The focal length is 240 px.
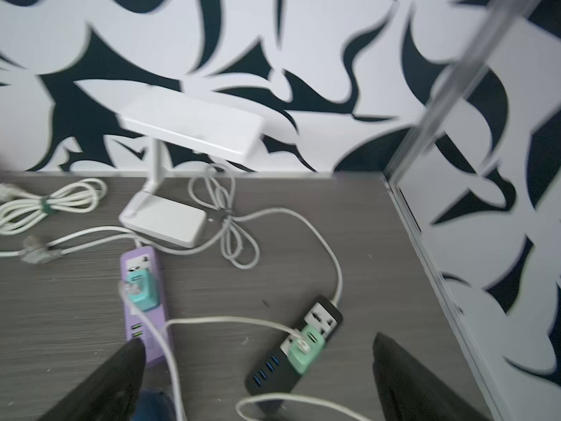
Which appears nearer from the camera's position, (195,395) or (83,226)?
(195,395)

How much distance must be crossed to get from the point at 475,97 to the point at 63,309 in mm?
755

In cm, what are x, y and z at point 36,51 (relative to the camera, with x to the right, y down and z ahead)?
(-38.3, -23.3, 34.4)

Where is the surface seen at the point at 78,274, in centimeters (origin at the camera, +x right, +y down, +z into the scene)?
(-32.7, 9.6, 35.7)

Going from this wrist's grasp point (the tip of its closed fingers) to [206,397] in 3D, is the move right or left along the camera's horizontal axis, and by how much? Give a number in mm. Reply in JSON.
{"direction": "left", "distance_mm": 90}

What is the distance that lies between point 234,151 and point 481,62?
1.541ft

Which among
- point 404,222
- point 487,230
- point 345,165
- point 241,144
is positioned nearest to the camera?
point 241,144

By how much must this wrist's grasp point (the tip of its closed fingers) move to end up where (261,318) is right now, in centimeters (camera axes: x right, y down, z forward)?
(-2.5, 10.3, 26.4)

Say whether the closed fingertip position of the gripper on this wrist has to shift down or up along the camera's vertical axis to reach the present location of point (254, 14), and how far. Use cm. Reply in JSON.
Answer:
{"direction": "up", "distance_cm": 32.2}

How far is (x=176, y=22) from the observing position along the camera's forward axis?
1.129ft

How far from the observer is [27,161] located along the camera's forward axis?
1.532ft

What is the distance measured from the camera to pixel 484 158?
17.44 inches

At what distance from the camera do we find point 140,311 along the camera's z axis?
0.307 metres

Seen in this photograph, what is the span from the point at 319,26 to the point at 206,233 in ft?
1.201

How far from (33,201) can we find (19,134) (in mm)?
150

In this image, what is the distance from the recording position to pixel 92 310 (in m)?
0.331

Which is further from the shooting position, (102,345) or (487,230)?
(487,230)

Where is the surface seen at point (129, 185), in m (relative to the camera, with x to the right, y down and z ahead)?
(-0.315, -0.048, 0.469)

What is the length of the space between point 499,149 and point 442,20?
215mm

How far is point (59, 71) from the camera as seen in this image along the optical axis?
0.367 meters

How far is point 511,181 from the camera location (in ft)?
1.340

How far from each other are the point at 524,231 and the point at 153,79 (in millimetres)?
644

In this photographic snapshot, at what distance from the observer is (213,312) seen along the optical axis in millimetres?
353

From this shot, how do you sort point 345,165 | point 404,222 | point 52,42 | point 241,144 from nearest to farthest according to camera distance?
point 241,144 < point 52,42 < point 404,222 < point 345,165

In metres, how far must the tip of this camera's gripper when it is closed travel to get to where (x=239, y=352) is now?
0.277

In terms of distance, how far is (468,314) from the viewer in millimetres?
421

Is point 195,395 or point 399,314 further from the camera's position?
point 399,314
